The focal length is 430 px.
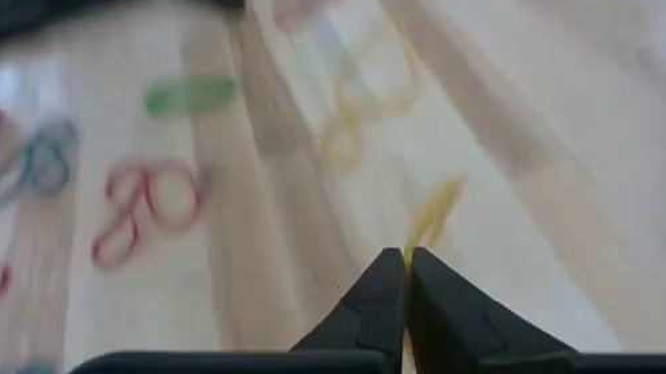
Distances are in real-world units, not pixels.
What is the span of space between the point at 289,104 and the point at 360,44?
0.077 metres

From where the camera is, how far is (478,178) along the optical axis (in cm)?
24.6

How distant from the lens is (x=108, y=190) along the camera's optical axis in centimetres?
31.1

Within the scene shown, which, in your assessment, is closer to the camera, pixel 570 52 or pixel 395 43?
pixel 570 52

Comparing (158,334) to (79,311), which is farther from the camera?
(79,311)

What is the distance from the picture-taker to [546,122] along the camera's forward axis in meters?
0.257

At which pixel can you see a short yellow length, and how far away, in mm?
[431, 221], 238 mm

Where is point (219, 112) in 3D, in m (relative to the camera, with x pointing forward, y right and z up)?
(0.331, -0.084, 0.055)

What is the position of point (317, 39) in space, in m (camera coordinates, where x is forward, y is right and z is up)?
(0.358, -0.012, 0.121)

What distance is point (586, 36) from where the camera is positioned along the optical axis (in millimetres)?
291

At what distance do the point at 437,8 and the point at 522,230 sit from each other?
0.209 m

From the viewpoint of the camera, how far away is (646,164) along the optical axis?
0.226 metres

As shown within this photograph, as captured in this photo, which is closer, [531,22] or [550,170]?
[550,170]

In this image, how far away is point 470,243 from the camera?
225 mm

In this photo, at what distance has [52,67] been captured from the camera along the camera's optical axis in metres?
0.424

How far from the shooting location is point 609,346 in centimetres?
18.1

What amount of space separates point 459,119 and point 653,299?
145 millimetres

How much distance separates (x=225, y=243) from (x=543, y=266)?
17.6cm
